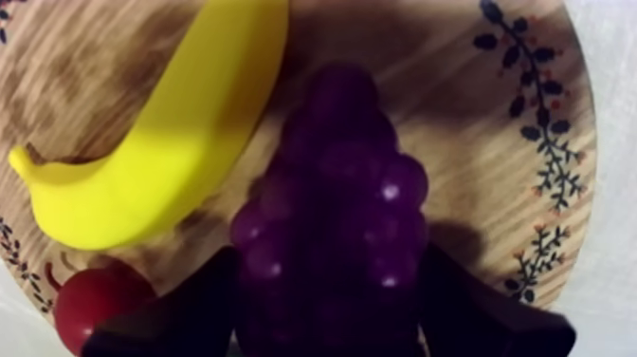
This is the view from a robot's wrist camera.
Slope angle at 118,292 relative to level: 88 degrees
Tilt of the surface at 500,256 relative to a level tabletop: 7 degrees
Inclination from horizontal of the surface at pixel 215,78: 13 degrees
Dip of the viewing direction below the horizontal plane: 66 degrees
